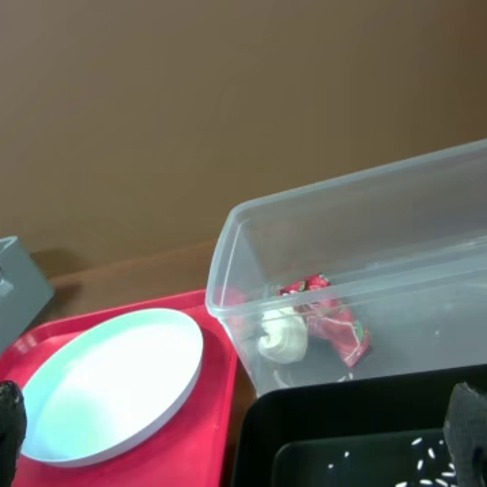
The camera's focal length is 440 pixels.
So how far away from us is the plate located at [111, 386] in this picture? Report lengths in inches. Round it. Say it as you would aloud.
Sixteen inches.
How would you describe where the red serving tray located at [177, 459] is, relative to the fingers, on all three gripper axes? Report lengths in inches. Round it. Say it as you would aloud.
Two inches left; eight inches down; six inches forward.
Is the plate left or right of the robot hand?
Left.
